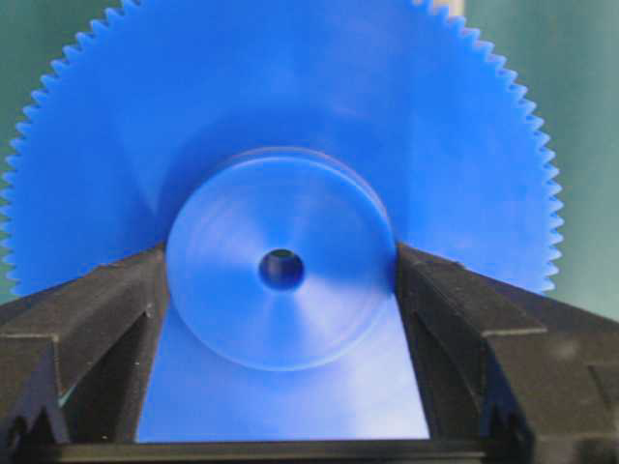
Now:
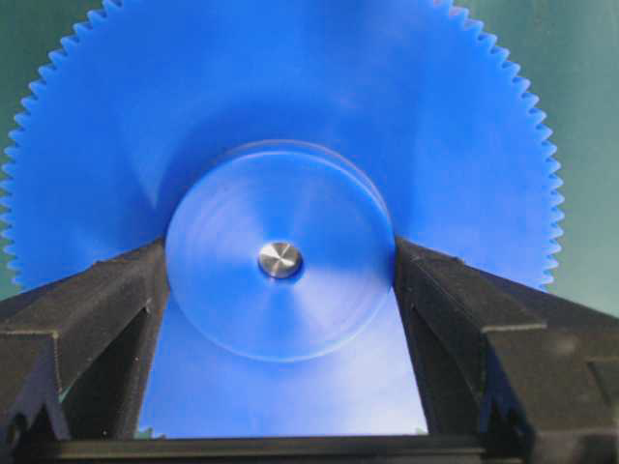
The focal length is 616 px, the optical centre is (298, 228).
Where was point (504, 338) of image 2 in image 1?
on the gripper
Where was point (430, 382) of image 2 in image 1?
on the gripper
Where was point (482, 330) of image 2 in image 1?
on the gripper
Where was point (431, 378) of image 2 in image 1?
on the gripper
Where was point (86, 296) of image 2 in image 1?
on the gripper
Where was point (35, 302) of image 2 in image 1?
on the gripper
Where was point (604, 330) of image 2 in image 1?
on the gripper
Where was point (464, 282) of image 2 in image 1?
on the gripper
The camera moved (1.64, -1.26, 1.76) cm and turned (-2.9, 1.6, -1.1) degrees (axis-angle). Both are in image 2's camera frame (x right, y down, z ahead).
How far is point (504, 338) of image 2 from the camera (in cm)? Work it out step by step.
In image 1: it moves with the camera, so can't triangulate
Depth ≈ 9.4 cm
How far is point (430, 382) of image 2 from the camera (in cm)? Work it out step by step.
In image 1: it moves with the camera, so can't triangulate
Depth ≈ 13.3 cm
